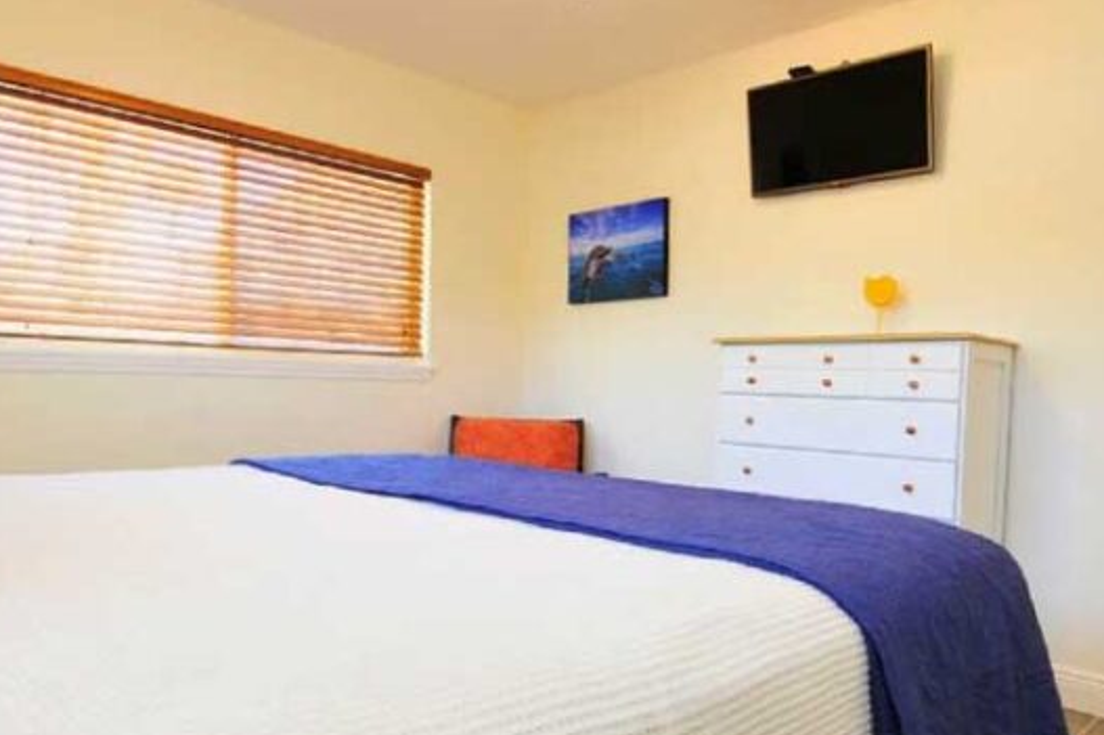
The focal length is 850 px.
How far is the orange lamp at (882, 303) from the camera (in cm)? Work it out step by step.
Opposite edges: (880, 274), (880, 332)
Actual size ≈ 20.9 cm
Size in the image = 332 − 274 = 58 px
Distance = focal length × actual size / size in the image = 850 × 20.9 / 58 = 306.3 cm
